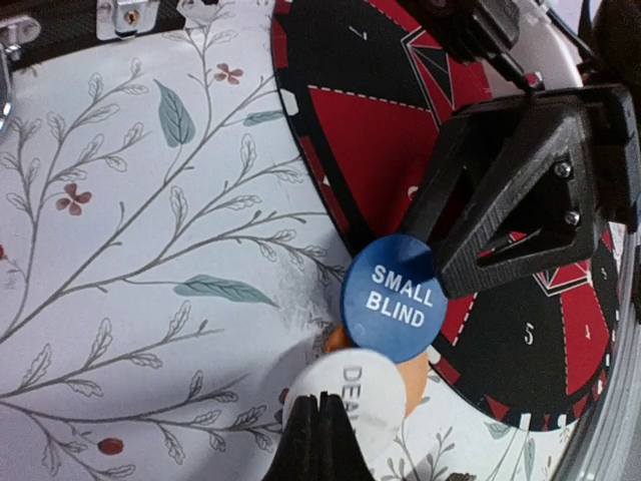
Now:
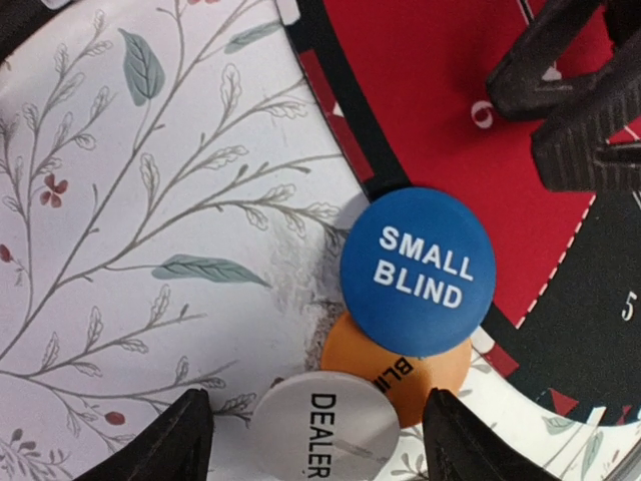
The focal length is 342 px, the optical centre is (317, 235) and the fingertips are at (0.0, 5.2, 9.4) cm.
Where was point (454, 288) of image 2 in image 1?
[419, 312]
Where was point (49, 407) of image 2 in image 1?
[21, 437]
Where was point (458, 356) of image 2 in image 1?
[420, 364]
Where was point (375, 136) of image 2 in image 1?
[350, 203]
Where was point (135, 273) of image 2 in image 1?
[156, 287]
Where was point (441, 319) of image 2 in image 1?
[409, 335]
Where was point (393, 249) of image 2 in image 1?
[380, 282]
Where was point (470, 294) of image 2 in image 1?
[429, 317]
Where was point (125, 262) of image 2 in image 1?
[147, 276]
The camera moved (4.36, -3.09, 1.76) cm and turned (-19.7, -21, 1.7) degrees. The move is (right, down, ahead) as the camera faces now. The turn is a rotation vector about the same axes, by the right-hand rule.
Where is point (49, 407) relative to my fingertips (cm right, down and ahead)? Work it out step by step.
Same point in image 1: (21, 437)
Lens distortion: too large to triangulate
Estimated depth ≈ 8.9 cm
Right of the camera ≈ -10.0 cm
Down from the camera ≈ 6.4 cm
Offset = (right, down, depth) - fingertips = (-10.0, 6.4, 8.9) - (0.0, 5.2, 9.4) = (-10.0, 1.2, -0.5) cm
Would the fingertips close on that exact spot? no
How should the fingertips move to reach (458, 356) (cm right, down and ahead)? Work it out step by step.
Same point in image 1: (420, 364)
Lens distortion: large, but it has little effect on this depth
Corrected for the turn = (420, 364) rotated by (19.7, 21, -1.7) degrees = (571, 247)
Shift in x = 571 - 458 = 113 px
Pixels from centre = 571 - 317 = 254 px
Depth = (focal length × move right - pixels from centre × move ahead) / shift = (342 × 4.36 - 254 × 1.76) / 113 = (1491.12 - 447.04) / 113 = 1044.08 / 113 = 9.2 cm
Right of the camera ≈ 4.2 cm
Down from the camera ≈ 3.6 cm
Offset = (right, down, depth) - fingertips = (4.2, 3.6, 9.2) - (0.0, 5.2, 9.4) = (4.2, -1.6, -0.2) cm
Would the fingertips close on that exact spot? maybe
